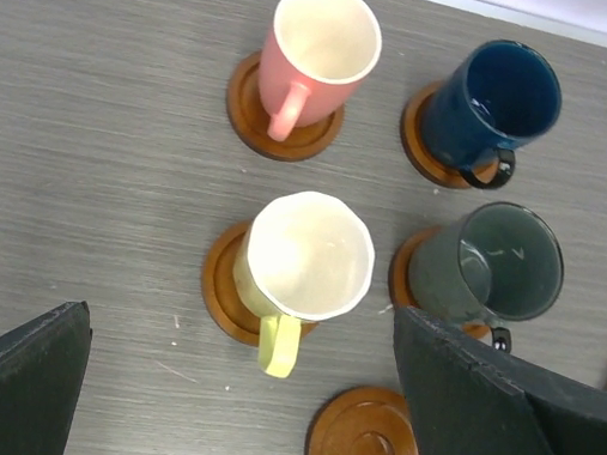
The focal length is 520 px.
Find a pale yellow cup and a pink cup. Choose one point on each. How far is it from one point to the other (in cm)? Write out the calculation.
Pale yellow cup: at (307, 253), depth ≈ 40.3 cm
Pink cup: at (325, 41), depth ≈ 41.5 cm
Gap in the image plane ≈ 17.1 cm
Depth gap = 41.5 − 40.3 = 1.2 cm
Total distance = √(gap in the image plane² + depth gap²) = √(17.1² + 1.2²) = 17.1 cm
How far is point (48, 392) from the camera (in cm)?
11.9
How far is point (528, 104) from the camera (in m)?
0.446
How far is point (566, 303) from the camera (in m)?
0.494
